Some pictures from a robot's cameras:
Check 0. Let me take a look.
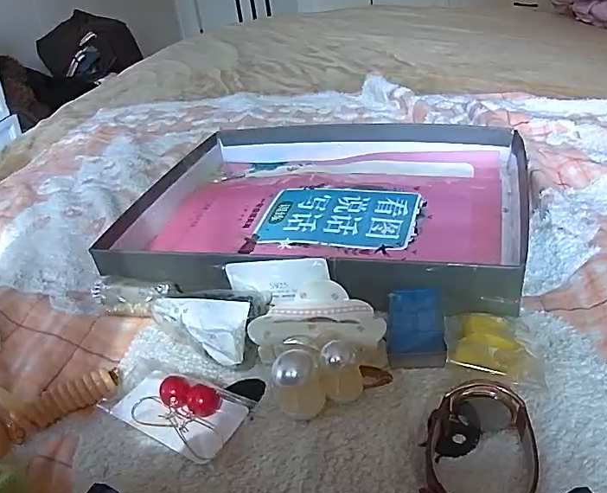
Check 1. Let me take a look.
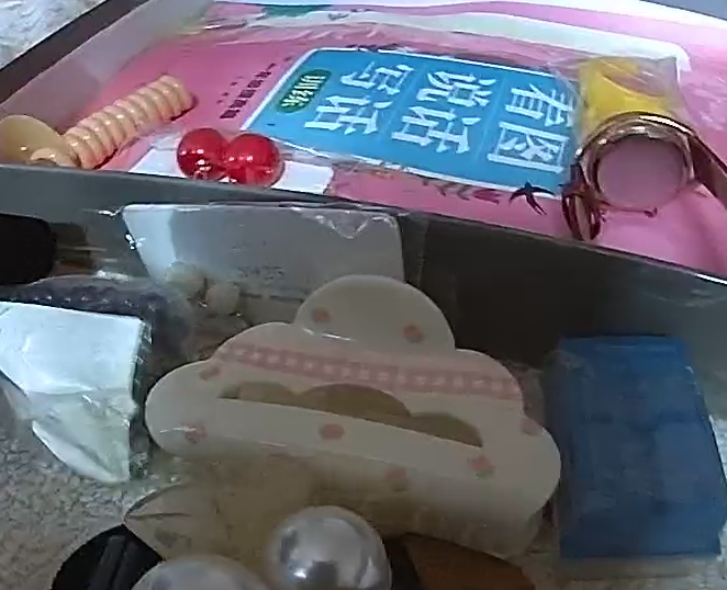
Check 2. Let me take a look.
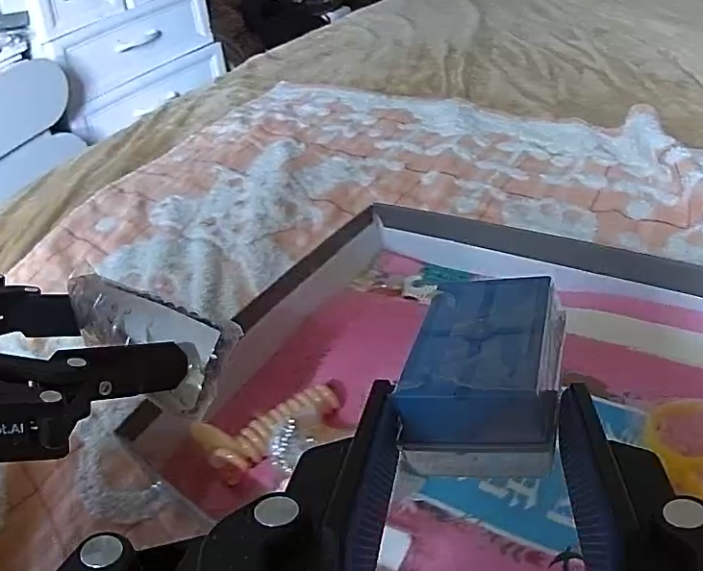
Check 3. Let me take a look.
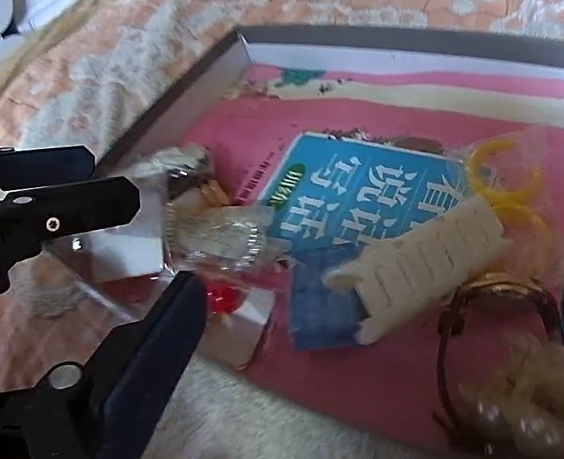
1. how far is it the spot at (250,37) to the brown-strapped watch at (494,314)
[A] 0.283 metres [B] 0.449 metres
A
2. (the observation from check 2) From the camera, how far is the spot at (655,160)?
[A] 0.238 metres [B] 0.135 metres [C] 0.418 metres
C
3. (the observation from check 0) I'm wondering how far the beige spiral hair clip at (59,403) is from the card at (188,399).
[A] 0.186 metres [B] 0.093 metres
B
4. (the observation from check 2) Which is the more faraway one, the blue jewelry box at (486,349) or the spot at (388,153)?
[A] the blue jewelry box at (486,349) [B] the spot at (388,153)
B
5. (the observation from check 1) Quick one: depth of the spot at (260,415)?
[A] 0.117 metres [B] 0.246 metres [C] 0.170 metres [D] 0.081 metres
A
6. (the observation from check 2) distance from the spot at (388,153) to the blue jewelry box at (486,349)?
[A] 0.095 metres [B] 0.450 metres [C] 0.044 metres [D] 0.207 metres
B
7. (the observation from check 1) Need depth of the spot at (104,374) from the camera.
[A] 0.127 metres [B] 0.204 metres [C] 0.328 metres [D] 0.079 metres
A
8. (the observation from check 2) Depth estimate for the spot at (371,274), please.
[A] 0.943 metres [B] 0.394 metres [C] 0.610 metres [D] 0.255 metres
B
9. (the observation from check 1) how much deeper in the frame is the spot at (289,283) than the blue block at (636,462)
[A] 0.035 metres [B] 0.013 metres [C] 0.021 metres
A
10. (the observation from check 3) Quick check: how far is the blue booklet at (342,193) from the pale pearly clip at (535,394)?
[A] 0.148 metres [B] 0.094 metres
A
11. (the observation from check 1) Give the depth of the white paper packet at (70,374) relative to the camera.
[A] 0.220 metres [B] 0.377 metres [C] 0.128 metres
C
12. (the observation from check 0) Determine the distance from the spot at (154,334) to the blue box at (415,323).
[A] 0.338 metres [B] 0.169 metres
B
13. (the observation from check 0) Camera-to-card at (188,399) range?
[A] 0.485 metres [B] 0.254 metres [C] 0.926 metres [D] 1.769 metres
B
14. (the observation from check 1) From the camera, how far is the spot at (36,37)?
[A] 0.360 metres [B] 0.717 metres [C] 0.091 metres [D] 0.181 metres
A
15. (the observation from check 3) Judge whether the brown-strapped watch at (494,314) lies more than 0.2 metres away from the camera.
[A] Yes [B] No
B
